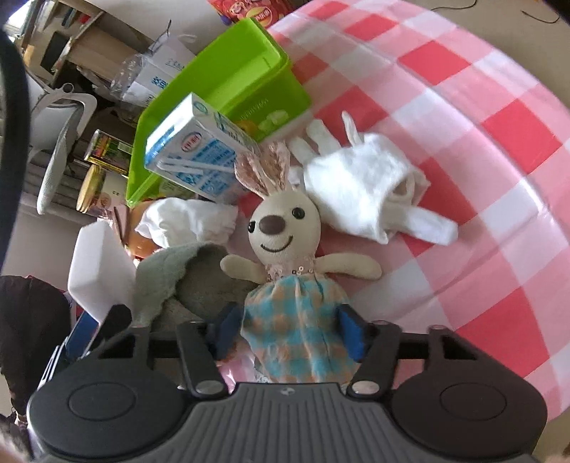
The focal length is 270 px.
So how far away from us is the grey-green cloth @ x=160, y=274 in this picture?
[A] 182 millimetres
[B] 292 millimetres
[A]
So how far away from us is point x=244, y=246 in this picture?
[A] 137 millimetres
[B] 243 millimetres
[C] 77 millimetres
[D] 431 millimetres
[B]
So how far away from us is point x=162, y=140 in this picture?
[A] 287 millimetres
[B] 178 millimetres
[B]
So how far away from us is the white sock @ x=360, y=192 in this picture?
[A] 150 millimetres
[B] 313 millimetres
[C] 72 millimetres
[A]
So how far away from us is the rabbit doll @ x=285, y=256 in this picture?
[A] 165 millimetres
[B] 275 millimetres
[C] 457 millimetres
[A]
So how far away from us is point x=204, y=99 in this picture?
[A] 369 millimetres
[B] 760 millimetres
[A]
